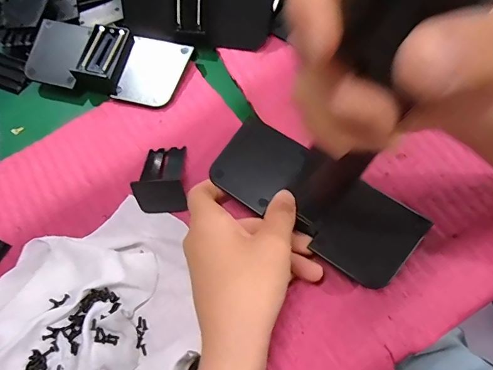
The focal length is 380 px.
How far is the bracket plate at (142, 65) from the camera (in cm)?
36.4
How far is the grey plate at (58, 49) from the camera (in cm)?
37.6
